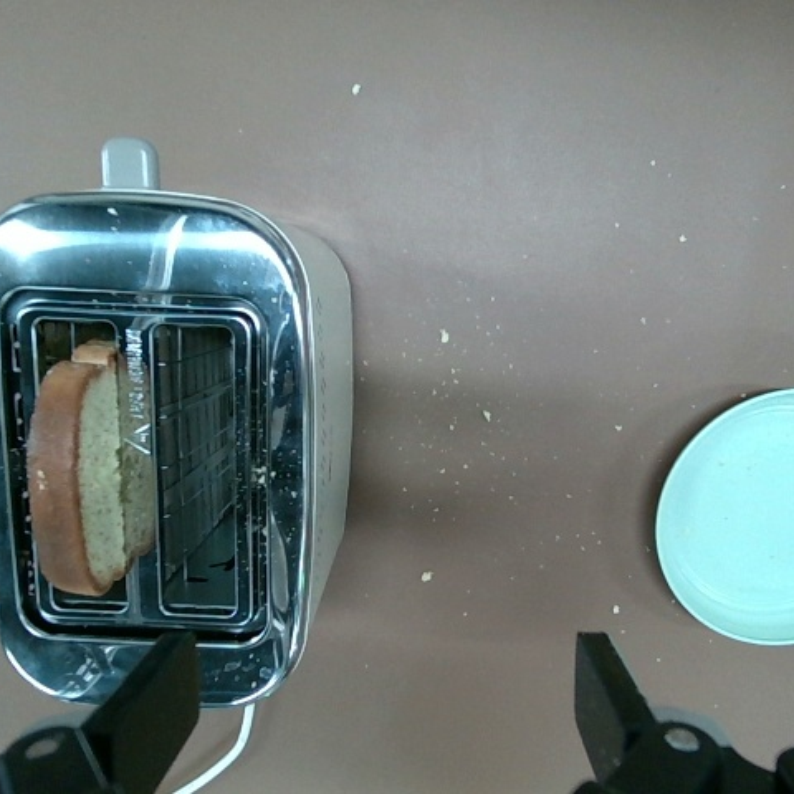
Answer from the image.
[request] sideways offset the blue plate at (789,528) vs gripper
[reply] 28.7 centimeters to the right
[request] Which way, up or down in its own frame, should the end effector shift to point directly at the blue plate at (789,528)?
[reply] down
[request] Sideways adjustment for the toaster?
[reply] 7.9 centimeters to the left
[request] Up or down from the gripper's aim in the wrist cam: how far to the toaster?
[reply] 9.5 centimeters up
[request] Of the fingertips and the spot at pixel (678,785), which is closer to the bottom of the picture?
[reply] the spot at pixel (678,785)
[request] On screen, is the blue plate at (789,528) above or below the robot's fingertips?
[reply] above
